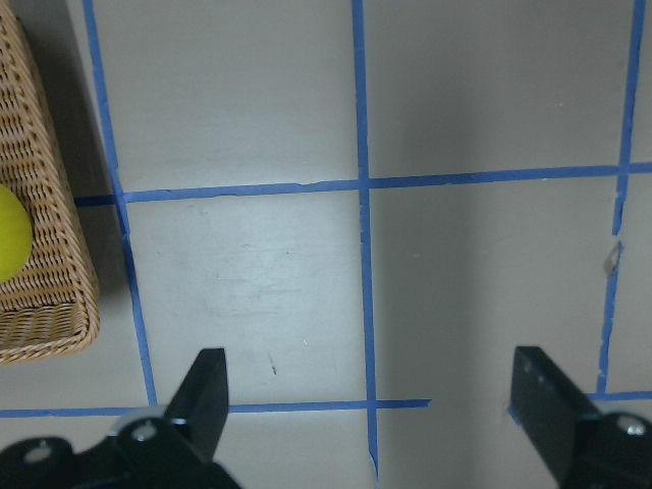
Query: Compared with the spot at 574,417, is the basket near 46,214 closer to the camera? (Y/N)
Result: N
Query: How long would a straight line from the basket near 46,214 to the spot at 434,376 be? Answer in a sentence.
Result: Measured point to point, the basket near 46,214 and the spot at 434,376 are 415 millimetres apart.
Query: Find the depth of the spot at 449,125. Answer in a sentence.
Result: The spot at 449,125 sits 433 millimetres from the camera.
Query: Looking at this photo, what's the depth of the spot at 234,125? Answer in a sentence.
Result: As far as I can tell, the spot at 234,125 is 441 millimetres from the camera.
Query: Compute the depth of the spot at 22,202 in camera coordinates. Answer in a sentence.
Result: The distance between the camera and the spot at 22,202 comes out to 449 millimetres.
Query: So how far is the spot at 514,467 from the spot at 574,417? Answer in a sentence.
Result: The distance separating the spot at 514,467 and the spot at 574,417 is roughly 483 millimetres.
